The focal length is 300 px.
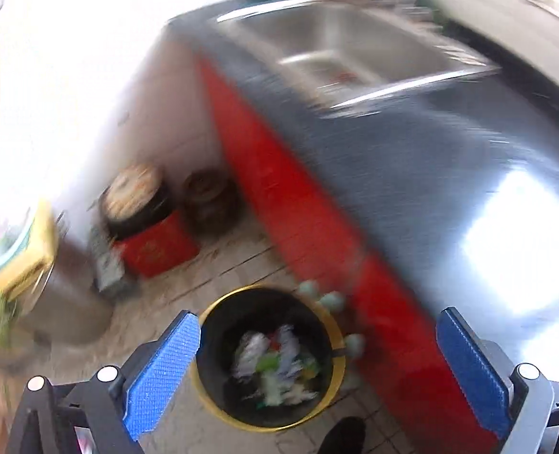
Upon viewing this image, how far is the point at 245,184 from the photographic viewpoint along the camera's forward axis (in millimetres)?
922

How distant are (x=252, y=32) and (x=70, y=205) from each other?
0.876m

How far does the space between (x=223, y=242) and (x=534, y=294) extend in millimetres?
1053

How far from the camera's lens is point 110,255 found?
96.3cm

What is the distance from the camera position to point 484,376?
63 mm

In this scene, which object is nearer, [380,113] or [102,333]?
[380,113]

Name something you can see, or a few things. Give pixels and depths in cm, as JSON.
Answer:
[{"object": "dark jar", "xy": [209, 201], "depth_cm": 100.0}, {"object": "red box", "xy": [156, 244], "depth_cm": 94.3}, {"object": "metal pot", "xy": [70, 297], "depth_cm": 77.9}, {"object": "steel sink", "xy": [362, 48], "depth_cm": 61.9}, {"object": "dark counter", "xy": [458, 182], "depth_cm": 25.0}]

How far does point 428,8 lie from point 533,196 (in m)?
0.492

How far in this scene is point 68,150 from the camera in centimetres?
76.9

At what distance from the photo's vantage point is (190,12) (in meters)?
0.641

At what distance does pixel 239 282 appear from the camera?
1.041 meters

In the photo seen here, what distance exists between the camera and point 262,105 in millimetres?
337

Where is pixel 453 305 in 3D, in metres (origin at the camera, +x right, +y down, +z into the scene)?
(0.131, 0.060, 0.189)

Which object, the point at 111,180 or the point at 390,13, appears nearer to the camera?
the point at 390,13

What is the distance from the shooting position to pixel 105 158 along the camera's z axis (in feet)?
2.877

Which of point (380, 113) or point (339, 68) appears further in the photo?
point (339, 68)

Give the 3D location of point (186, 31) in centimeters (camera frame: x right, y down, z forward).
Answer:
(-22.5, -43.8, 53.6)

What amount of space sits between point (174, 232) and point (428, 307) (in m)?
0.888
